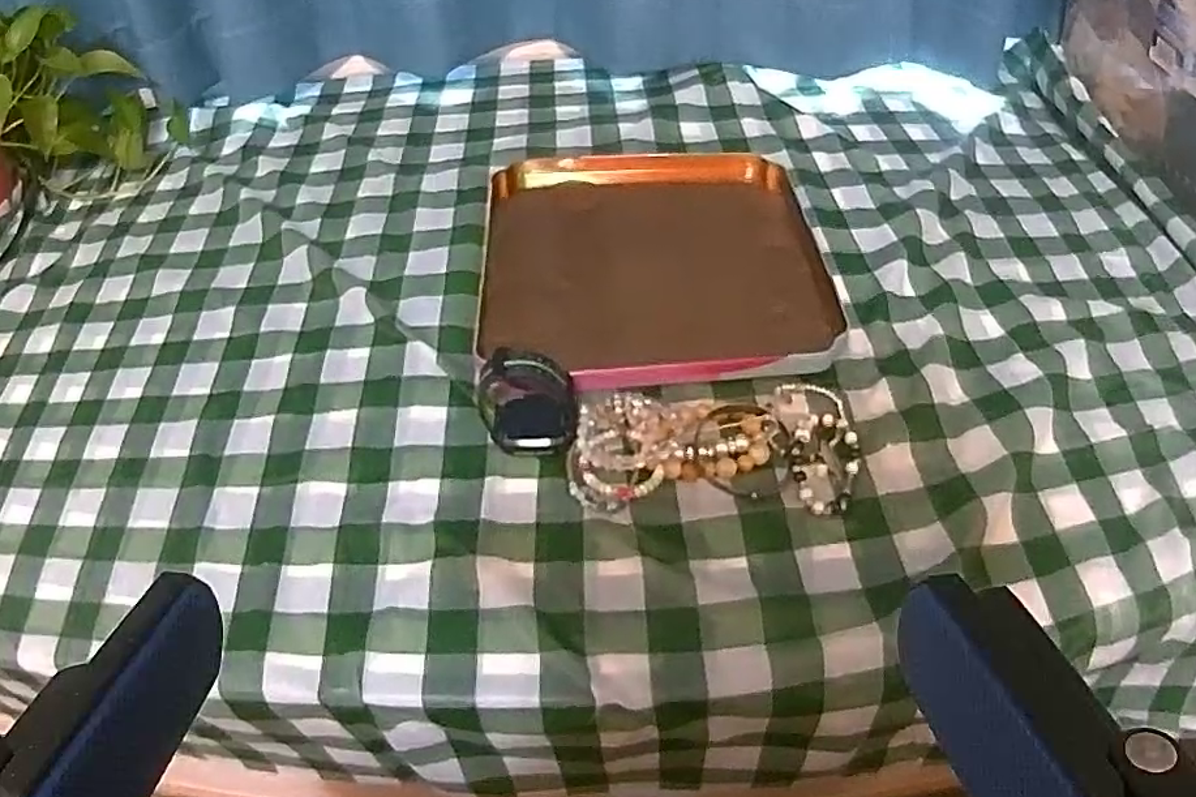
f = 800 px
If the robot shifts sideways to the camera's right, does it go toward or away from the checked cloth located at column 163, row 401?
Away from

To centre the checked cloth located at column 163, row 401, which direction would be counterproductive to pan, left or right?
Right

